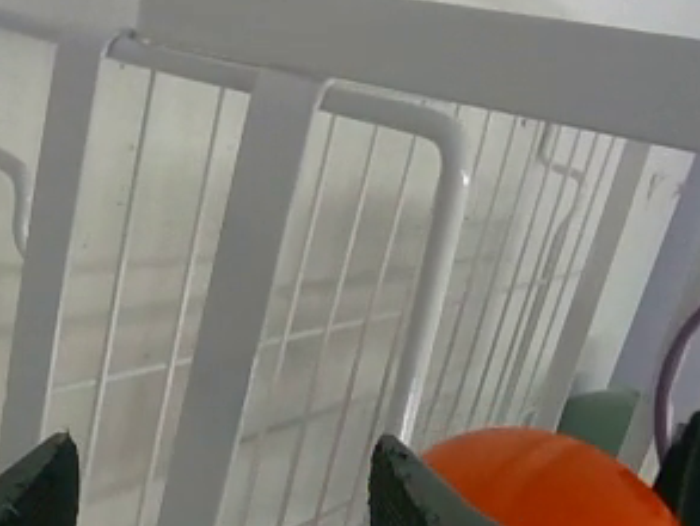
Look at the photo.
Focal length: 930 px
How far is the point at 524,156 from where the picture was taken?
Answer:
Around 52.5 cm.
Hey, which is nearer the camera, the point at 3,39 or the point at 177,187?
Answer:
The point at 3,39.
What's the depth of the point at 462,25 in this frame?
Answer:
Around 13.9 cm.
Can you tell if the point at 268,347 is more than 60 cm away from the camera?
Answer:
No.
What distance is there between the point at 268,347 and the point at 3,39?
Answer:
Around 17.5 cm.
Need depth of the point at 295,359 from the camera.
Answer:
Around 39.2 cm.
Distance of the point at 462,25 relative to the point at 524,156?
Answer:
Around 39.4 cm.
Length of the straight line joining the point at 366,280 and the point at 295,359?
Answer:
Around 5.4 cm.
